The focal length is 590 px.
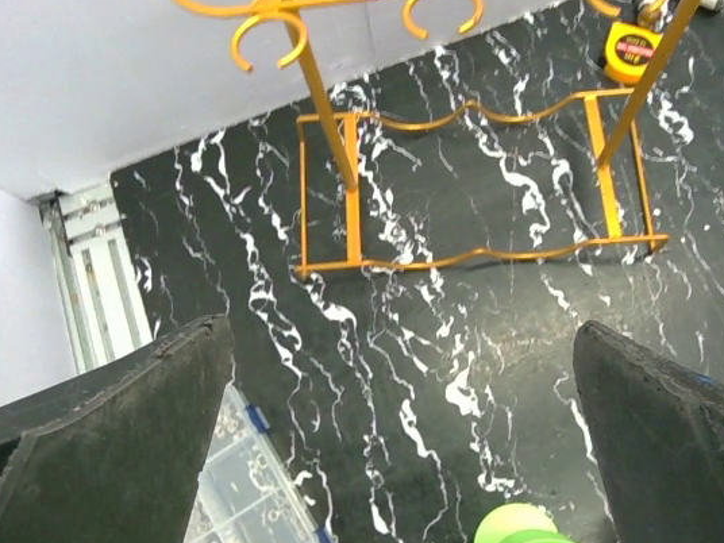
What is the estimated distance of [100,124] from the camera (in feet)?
1.878

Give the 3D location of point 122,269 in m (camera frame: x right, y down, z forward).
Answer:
(-0.243, -0.002, 0.615)

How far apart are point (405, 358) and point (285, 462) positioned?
143 mm

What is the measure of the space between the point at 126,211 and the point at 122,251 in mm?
42

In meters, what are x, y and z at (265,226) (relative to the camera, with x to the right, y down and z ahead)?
(-0.095, -0.046, 0.597)

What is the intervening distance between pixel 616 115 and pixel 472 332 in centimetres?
27.0

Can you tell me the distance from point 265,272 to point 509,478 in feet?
0.982

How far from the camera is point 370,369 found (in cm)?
54.8

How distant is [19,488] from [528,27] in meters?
0.651

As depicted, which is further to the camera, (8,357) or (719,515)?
(8,357)

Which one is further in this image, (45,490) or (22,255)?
(22,255)

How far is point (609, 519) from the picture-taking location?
0.489 meters

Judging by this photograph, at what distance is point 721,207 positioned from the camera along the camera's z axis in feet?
1.766

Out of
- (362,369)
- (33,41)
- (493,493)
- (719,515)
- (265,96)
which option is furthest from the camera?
(265,96)

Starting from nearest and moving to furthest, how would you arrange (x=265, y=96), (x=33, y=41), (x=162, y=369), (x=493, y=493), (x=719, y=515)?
1. (x=719, y=515)
2. (x=162, y=369)
3. (x=33, y=41)
4. (x=493, y=493)
5. (x=265, y=96)

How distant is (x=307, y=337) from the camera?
22.19 inches

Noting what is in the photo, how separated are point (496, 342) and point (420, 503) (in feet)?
0.518

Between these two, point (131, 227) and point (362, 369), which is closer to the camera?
point (362, 369)

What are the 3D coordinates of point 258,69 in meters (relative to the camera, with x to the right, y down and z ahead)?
(-0.098, -0.195, 0.568)

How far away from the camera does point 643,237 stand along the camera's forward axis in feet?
1.637

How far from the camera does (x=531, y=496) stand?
1.649 ft

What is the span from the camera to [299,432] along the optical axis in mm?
543

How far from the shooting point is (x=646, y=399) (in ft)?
0.334
